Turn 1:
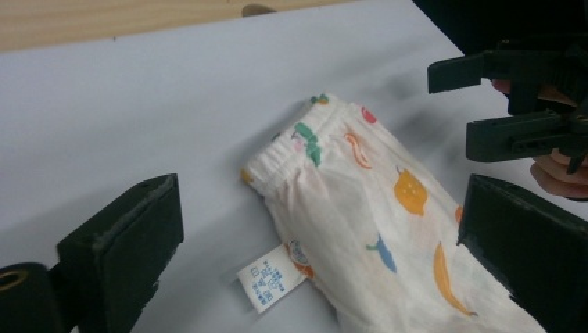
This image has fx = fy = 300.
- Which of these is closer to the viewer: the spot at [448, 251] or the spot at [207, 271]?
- The spot at [207, 271].
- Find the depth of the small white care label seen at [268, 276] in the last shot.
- 14.3cm.
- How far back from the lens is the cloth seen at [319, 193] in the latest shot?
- 14.7cm.
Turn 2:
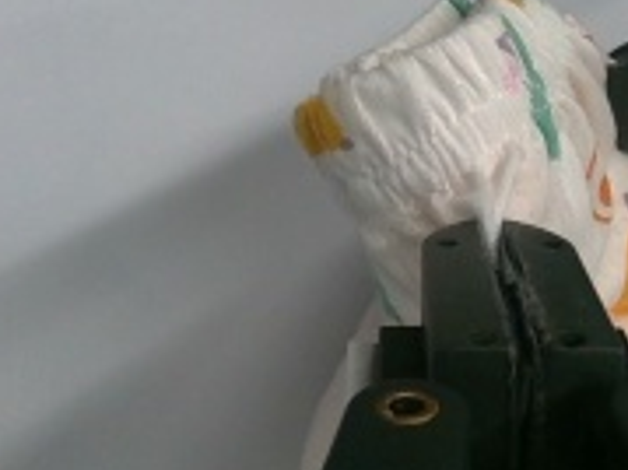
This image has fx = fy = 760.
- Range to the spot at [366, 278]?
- 19.5cm.
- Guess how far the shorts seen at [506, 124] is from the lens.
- 12.3cm.
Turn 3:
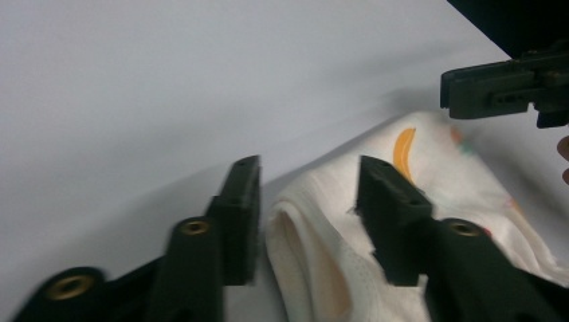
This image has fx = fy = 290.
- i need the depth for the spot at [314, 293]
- 10.3cm.
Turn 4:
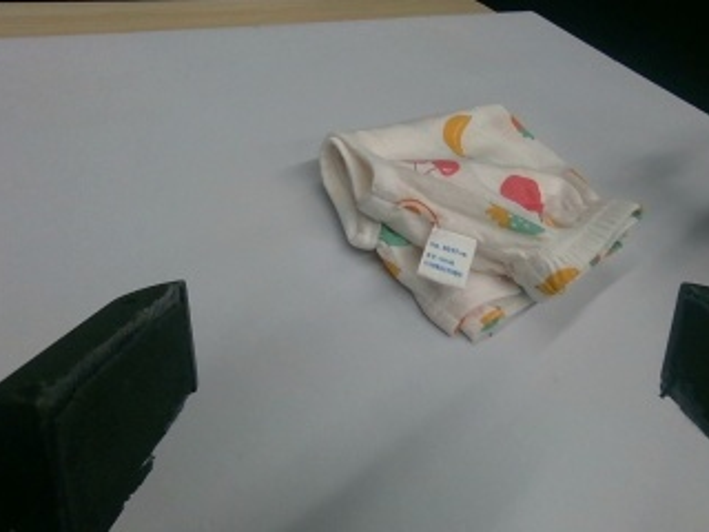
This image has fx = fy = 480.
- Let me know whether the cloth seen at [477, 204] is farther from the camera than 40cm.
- No.
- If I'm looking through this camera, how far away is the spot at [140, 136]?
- 25.5cm.
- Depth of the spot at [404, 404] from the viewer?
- 17.9cm.
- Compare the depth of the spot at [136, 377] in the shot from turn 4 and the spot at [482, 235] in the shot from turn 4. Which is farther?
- The spot at [482, 235] in the shot from turn 4.
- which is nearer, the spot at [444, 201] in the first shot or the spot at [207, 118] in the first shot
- The spot at [207, 118] in the first shot.
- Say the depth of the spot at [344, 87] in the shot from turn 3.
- 21.3cm.
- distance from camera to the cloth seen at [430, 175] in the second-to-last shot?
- 17.5cm.
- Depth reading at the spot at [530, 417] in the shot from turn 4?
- 18.5cm.
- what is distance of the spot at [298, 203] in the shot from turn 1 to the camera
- 14.5cm.
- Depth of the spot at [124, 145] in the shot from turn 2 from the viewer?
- 20.1cm.
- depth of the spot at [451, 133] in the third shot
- 20.1cm.
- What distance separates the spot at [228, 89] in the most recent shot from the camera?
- 30.6cm.
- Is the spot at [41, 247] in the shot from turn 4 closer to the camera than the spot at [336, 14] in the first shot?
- Yes.
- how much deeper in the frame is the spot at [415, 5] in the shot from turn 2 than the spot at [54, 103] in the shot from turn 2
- 8.3cm.
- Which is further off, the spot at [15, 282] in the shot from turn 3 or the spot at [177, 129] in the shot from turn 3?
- The spot at [177, 129] in the shot from turn 3.
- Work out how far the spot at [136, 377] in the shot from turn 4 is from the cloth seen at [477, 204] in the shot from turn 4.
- 17.5cm.
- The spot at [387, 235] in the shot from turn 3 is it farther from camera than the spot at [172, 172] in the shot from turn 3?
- No.
